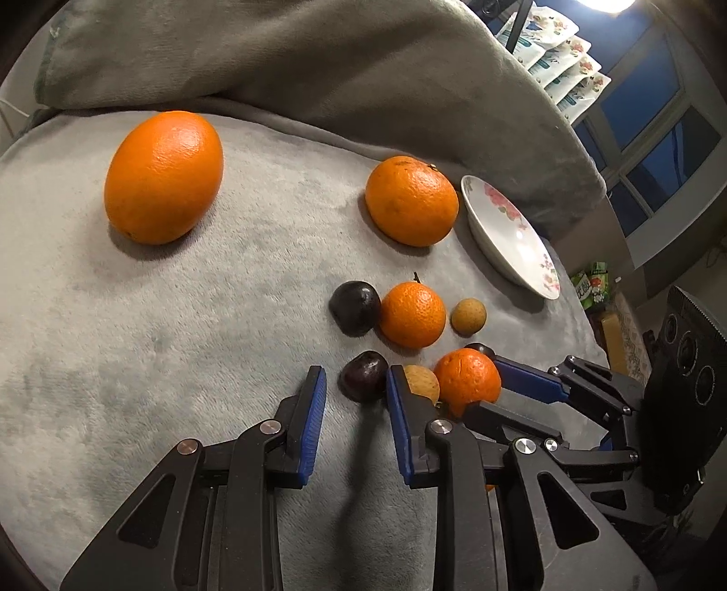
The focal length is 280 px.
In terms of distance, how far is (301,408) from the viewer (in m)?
0.090

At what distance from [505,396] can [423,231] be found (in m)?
0.133

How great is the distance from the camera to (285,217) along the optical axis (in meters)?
0.163

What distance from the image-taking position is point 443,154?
0.963 ft

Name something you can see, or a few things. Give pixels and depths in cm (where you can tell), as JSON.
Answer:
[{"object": "dark plum", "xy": [356, 308], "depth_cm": 13.7}, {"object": "soft gray blanket", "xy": [136, 364], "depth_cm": 8.6}, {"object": "stalk", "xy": [416, 278]}, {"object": "little brown fruit", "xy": [468, 317], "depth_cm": 17.9}]

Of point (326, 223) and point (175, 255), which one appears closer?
point (175, 255)

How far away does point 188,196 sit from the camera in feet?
0.328

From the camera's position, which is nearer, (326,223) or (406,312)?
(406,312)

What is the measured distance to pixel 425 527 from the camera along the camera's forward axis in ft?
0.335

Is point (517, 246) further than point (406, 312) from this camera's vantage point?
Yes

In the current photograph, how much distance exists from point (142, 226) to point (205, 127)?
58mm

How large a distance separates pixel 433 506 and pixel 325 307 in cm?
12.1

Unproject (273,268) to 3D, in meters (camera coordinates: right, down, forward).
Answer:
(-0.045, -0.018, 0.142)

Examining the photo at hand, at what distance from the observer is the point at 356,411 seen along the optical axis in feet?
0.405

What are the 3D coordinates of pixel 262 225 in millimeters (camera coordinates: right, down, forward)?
(-56, -44, 152)

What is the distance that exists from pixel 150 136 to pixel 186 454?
125mm

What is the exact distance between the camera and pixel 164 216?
9.5 cm

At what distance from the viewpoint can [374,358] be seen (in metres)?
0.127
